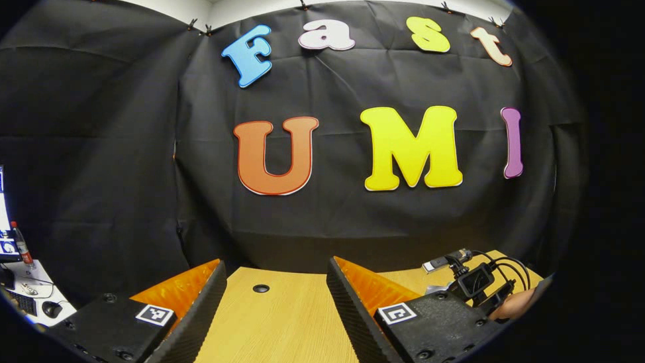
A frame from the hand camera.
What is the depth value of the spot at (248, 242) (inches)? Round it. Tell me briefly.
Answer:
The range from the camera to the spot at (248, 242) is 28 inches.
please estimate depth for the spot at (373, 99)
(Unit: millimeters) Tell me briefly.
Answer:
In this image, the depth of the spot at (373, 99) is roughly 661 millimeters.
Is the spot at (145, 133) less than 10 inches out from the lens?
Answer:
no
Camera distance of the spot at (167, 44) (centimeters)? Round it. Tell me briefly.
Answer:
The estimated depth of the spot at (167, 44) from the camera is 54 centimeters.
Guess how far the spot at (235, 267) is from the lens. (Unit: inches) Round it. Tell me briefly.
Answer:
The camera sees the spot at (235, 267) at a depth of 29 inches.
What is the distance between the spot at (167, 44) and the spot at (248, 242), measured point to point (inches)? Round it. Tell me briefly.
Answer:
Going straight from the spot at (167, 44) to the spot at (248, 242) covers 40 inches.
